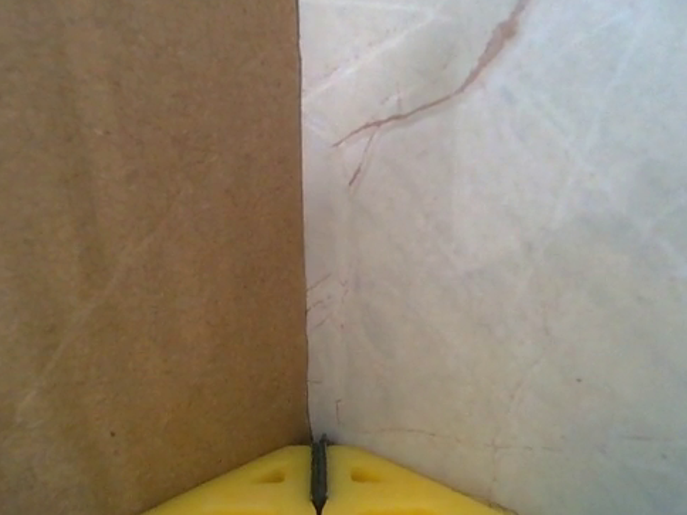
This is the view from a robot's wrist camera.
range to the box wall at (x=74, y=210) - 0.055 m
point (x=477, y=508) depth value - 0.069 m
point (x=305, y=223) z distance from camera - 0.078 m
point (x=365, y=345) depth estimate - 0.078 m
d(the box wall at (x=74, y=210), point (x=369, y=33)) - 0.037 m
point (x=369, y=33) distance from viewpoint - 0.061 m
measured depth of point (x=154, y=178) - 0.060 m
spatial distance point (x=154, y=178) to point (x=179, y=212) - 0.005 m
